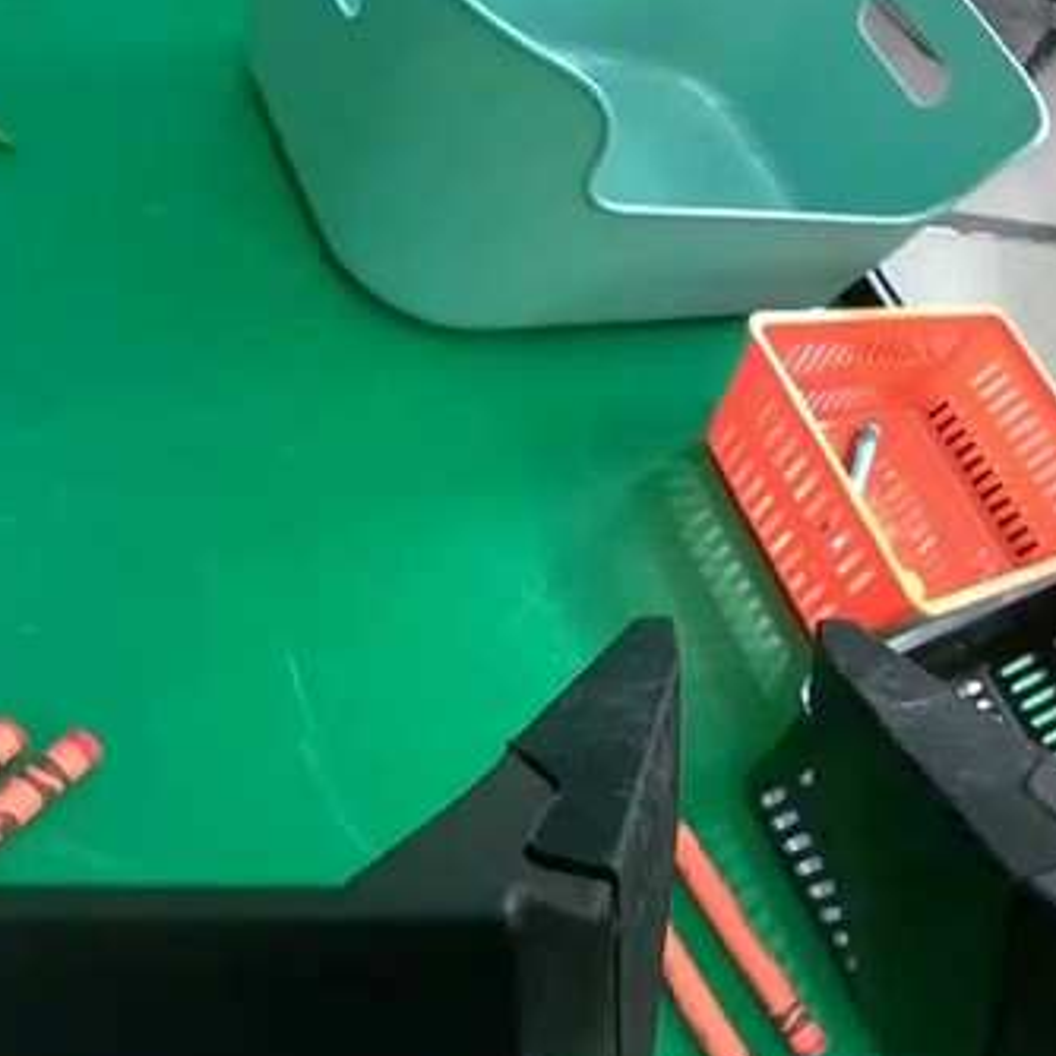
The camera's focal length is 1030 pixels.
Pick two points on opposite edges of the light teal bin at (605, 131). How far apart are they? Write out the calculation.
True size ≈ 27.7 cm
Opposite edges: (279, 134), (1041, 134)
Apparent size = 1041 - 279 = 762 px
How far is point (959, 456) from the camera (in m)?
0.445
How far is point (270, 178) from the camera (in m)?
0.341
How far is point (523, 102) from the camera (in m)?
0.253
